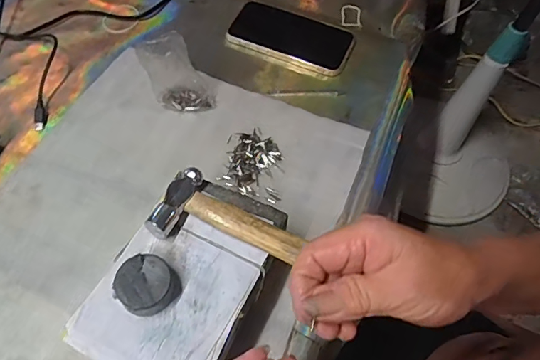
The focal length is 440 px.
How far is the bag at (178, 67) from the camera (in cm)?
46.3
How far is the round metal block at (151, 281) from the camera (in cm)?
31.0
